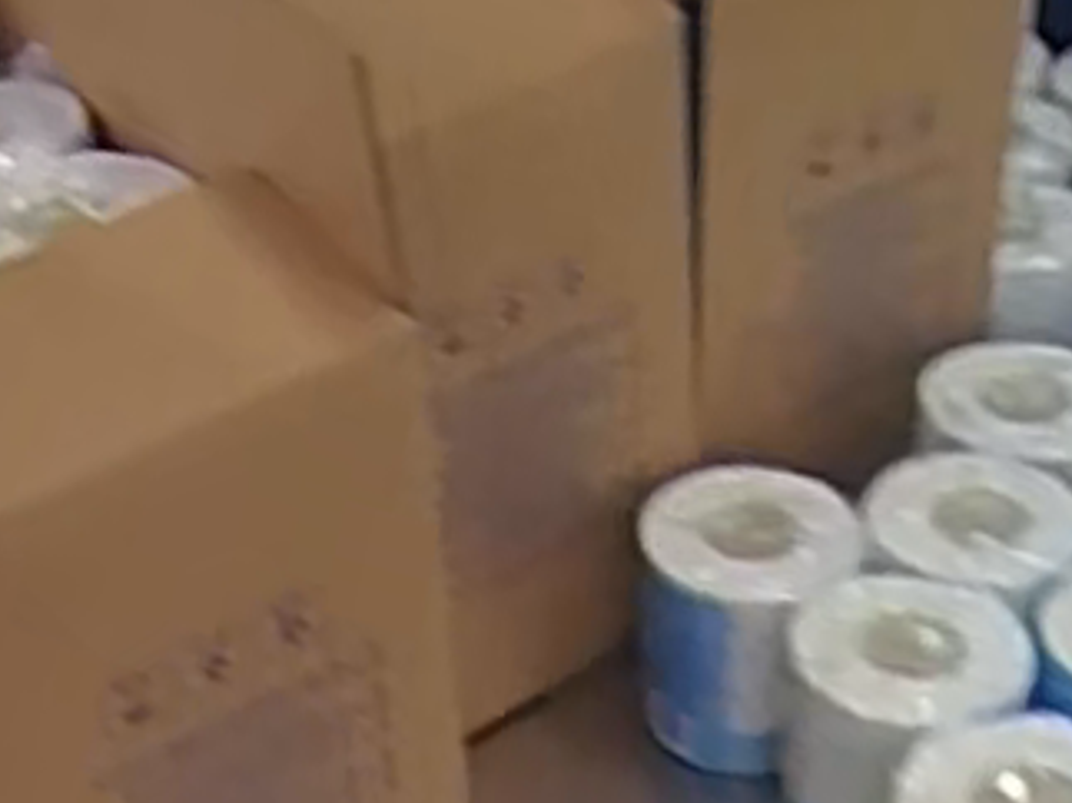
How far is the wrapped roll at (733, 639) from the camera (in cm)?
95.0
